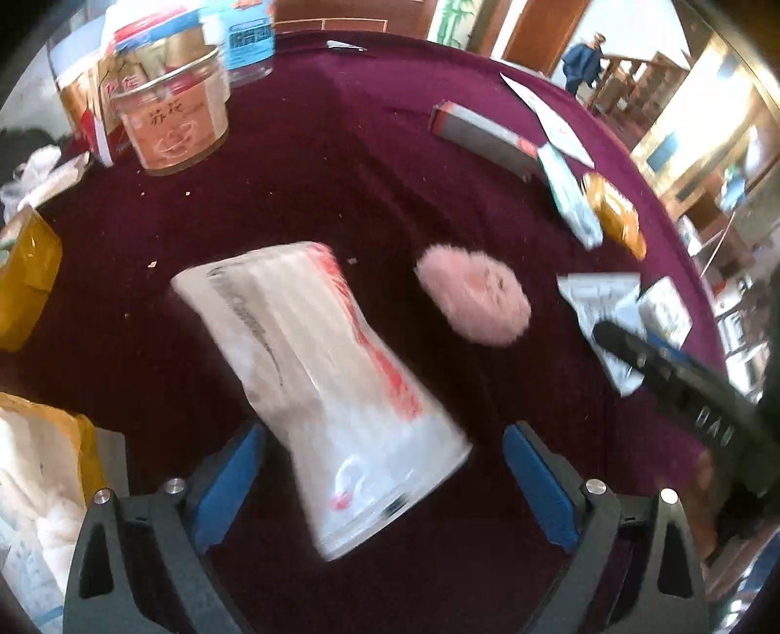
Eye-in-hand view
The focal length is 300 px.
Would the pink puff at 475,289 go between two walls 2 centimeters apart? nope
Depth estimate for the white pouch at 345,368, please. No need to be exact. Looks like 10 centimeters.
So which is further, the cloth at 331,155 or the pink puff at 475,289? The farther one is the cloth.
